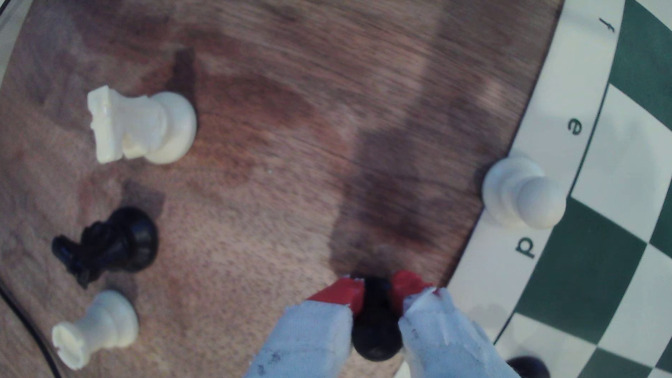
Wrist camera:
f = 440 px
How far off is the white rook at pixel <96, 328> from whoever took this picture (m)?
0.115 m
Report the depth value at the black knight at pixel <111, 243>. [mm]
111 mm
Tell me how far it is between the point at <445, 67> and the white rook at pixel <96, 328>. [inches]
5.3 in
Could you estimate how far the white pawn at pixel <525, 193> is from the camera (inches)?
3.4 in
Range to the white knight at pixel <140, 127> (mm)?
101 mm
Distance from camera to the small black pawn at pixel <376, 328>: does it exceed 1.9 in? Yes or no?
yes
